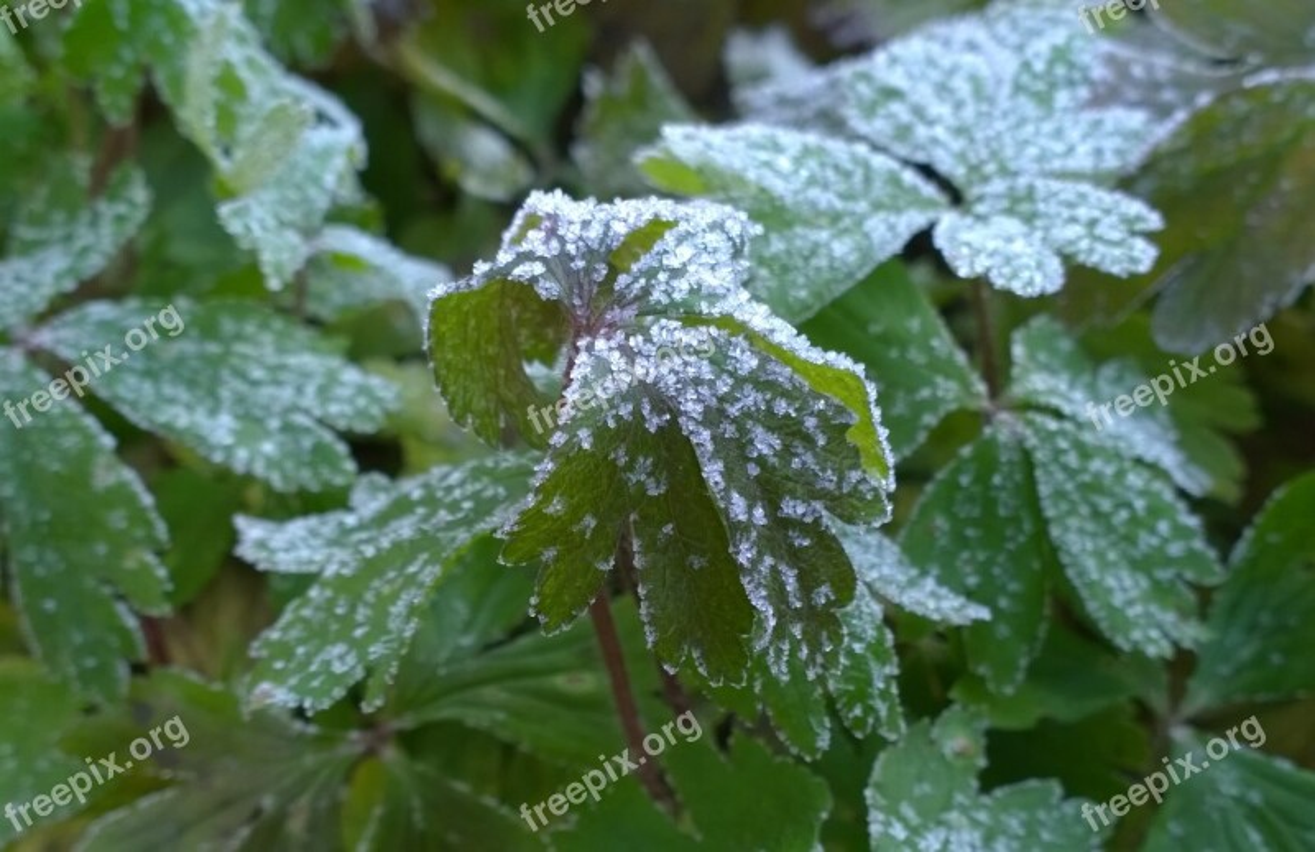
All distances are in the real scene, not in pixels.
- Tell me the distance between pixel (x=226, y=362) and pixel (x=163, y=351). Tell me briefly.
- Pixel (x=226, y=362) and pixel (x=163, y=351) are 0.9 cm apart.
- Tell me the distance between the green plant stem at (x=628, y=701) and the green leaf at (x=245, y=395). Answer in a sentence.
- The green plant stem at (x=628, y=701) and the green leaf at (x=245, y=395) are 6.9 cm apart.
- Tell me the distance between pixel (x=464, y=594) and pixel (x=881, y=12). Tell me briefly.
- Pixel (x=464, y=594) and pixel (x=881, y=12) are 14.0 cm apart.
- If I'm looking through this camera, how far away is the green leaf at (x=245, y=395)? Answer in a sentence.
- Measured from the camera, the green leaf at (x=245, y=395) is 23.6 cm away.
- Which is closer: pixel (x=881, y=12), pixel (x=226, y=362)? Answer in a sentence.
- Pixel (x=881, y=12) and pixel (x=226, y=362) differ in depth, and the closer of them is pixel (x=226, y=362).
